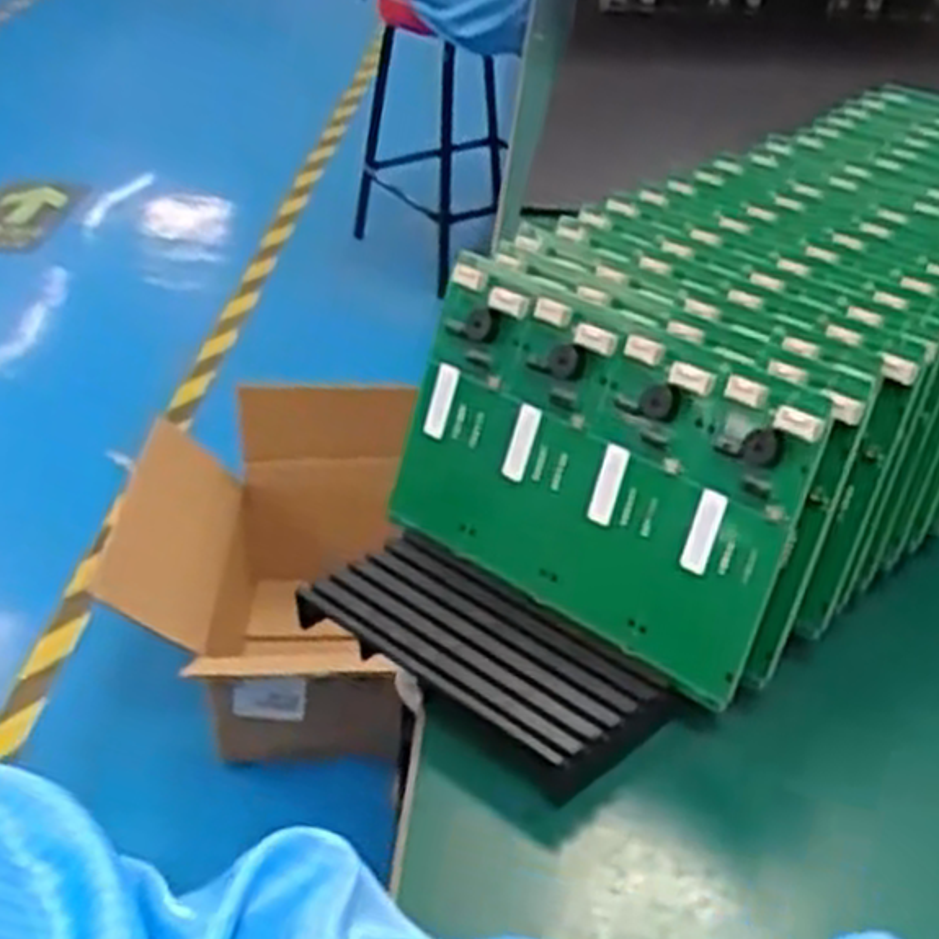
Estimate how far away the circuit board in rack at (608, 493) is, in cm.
49.9
